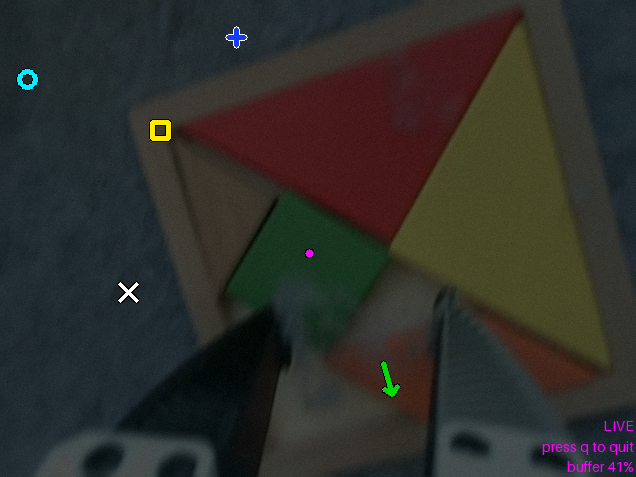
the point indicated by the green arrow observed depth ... 0.13 m.
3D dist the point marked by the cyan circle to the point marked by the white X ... 0.07 m.
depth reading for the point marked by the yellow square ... 0.13 m.
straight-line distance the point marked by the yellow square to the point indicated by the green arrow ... 0.10 m.
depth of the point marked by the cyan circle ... 0.14 m.
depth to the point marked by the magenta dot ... 0.13 m.
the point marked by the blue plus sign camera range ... 0.13 m.
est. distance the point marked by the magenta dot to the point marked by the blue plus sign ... 0.07 m.
